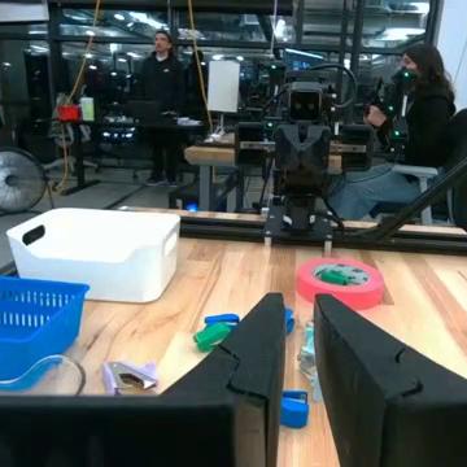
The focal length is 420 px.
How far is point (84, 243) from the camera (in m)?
0.626
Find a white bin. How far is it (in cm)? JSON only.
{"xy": [105, 235], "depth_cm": 62.2}
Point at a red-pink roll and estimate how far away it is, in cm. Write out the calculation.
Position in the image: (361, 296)
Edge pixels: (297, 274), (383, 291)
Size in the image = sqrt((383 - 297)^2 + (291 - 274)^2) = 88 px
Physical size ≈ 11.6 cm
Depth = focal length * physical size / size in the image = 420 * 11.6 / 88 = 55.4 cm
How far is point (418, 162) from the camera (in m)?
2.245
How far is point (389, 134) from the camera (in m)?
2.153
